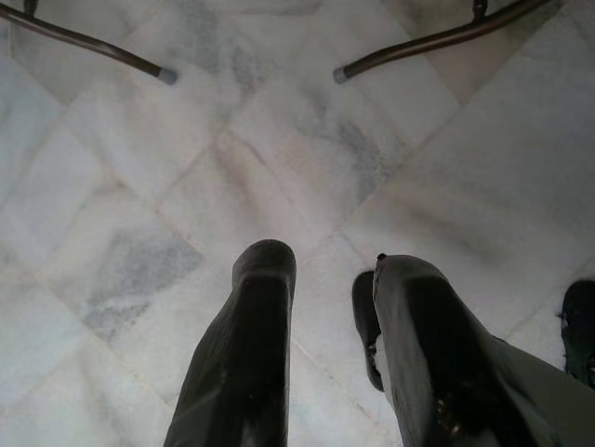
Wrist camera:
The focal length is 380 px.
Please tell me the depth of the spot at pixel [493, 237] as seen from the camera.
Maybe 63.6 centimetres.

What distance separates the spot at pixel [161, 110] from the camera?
It's 71.1 centimetres away.

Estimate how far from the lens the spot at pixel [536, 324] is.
About 62.5 centimetres from the camera.

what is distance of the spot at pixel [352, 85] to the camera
Looks like 67.0 centimetres.

